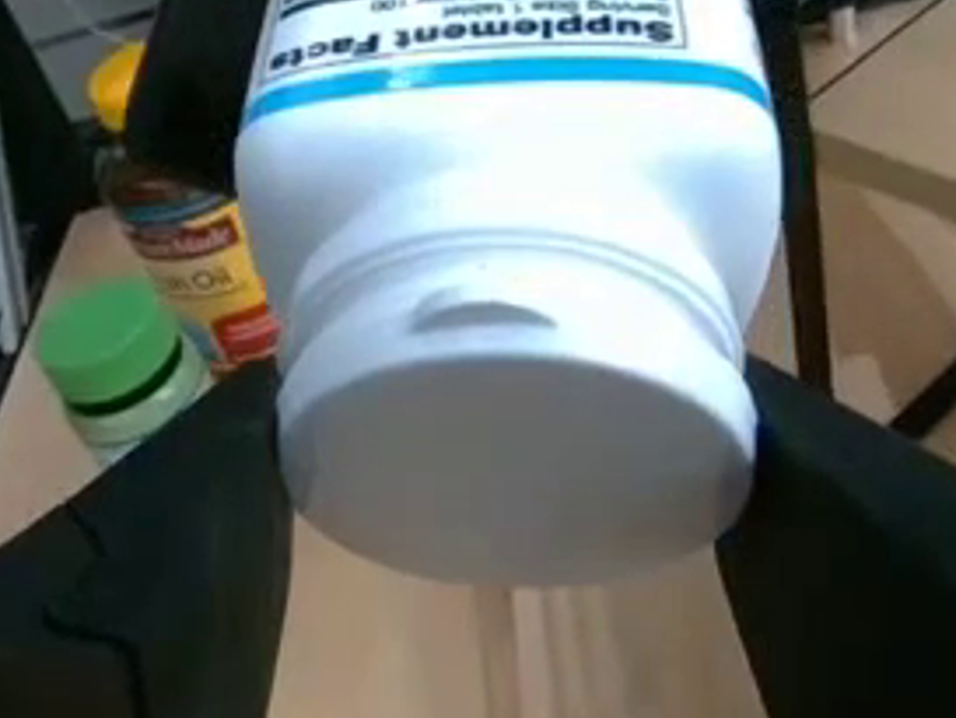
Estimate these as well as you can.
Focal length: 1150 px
Operator: With scissors working down from the picture's top, which of the white bottle located at (513, 187) or the white cap located at (513, 404) do they reach first?
Robot: The white bottle.
Operator: After applying np.flipud to the image, which would appear higher, the white cap located at (513, 404) or the white bottle located at (513, 187)?
Robot: The white cap.
